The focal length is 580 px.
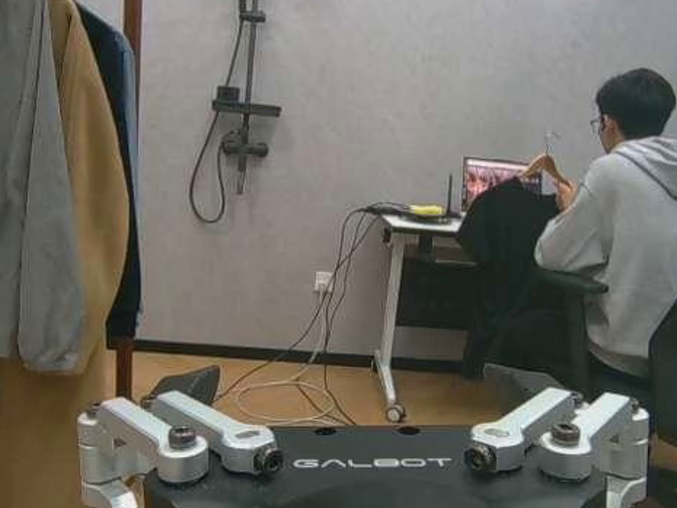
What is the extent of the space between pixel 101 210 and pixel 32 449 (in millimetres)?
468

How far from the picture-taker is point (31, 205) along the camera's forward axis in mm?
884

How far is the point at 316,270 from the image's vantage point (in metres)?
2.566

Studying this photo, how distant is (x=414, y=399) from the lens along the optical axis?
2.399m

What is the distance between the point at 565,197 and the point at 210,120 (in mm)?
1442

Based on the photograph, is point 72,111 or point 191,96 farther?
point 191,96

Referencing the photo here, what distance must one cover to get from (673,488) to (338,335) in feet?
4.519

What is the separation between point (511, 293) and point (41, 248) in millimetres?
1412

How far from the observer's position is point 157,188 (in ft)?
8.031

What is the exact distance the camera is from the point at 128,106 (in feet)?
3.609

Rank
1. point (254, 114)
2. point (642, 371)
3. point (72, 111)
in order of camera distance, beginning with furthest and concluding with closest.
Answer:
point (254, 114)
point (642, 371)
point (72, 111)

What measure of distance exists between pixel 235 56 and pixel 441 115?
0.908m

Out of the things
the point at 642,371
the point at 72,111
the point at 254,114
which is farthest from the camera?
the point at 254,114

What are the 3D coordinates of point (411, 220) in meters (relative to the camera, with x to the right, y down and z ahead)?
(0.273, -0.126, 2.157)

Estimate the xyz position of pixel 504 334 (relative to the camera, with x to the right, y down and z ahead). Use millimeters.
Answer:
(535, 257, 1865)

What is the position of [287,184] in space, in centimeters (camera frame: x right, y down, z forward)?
(-21.9, -30.4, 248.2)

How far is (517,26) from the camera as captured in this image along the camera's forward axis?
241.2cm

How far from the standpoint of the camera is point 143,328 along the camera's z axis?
2545mm

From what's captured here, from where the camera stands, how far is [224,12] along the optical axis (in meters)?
2.322

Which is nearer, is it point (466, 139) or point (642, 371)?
point (642, 371)

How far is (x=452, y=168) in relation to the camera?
2.514 metres

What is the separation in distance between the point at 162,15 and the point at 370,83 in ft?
2.960

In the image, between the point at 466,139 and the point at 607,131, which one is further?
the point at 466,139
